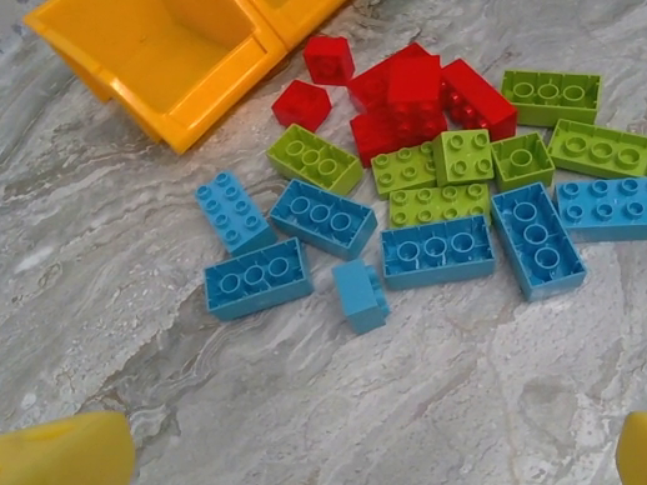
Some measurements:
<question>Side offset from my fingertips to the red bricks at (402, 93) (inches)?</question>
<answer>Something like 0.7 in right.</answer>
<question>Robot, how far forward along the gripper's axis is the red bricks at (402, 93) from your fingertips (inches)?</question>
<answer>About 9.8 in, forward only.</answer>
